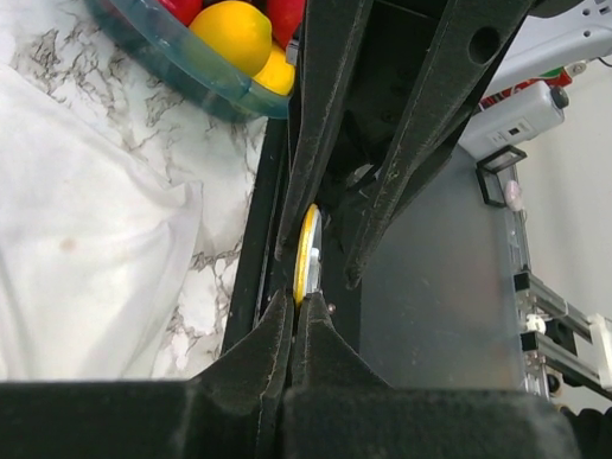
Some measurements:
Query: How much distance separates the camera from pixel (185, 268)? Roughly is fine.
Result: 38 cm
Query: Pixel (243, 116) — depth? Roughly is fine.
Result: 49 cm
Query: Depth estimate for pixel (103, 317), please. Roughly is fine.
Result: 33 cm
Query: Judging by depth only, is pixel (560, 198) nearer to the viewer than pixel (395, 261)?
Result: no
